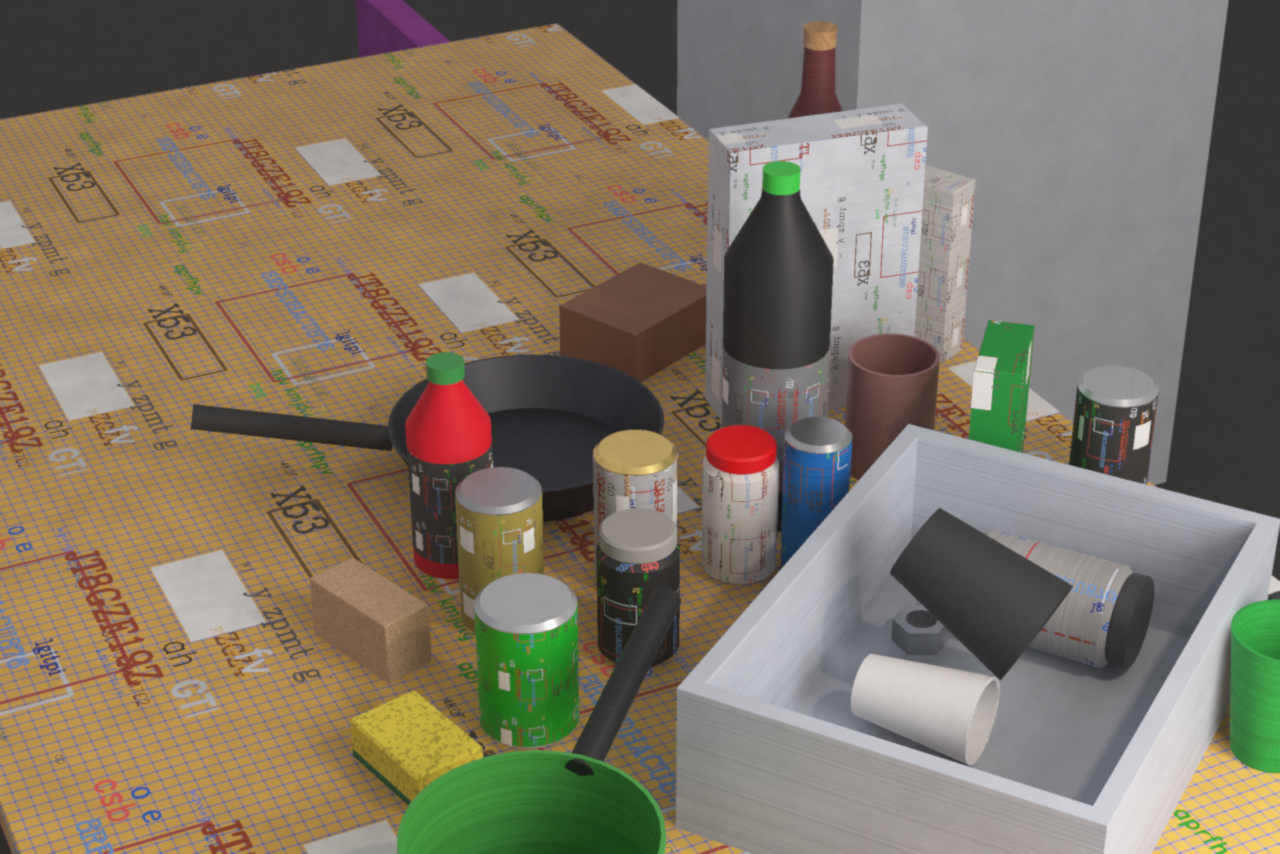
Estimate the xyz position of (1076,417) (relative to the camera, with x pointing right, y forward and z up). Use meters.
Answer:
(0.362, 1.936, 0.008)

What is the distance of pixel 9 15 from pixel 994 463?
417.4 centimetres

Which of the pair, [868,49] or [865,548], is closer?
[865,548]

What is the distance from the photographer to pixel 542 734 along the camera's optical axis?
66.68 inches

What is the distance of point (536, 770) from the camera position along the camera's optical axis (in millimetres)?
1554

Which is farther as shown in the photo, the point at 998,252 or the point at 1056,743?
the point at 998,252

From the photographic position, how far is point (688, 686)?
1.569 metres

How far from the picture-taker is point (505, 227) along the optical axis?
2469 millimetres

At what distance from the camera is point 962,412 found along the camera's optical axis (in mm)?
2128

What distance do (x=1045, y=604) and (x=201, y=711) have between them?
0.627 meters

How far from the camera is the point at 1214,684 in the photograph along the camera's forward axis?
1665 millimetres

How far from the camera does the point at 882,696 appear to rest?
66.04 inches

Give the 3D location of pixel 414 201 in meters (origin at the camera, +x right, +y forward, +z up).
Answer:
(-0.244, 2.526, 0.244)

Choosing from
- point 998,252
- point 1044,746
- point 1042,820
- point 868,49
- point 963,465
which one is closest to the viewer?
point 1042,820

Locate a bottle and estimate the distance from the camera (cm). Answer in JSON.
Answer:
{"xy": [776, 314], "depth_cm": 185.2}

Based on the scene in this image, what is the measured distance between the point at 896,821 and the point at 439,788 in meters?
0.299

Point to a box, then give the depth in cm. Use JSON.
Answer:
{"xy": [371, 620], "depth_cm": 175.6}

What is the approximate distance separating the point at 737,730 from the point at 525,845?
0.545 ft

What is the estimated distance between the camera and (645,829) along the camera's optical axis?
1.523 metres
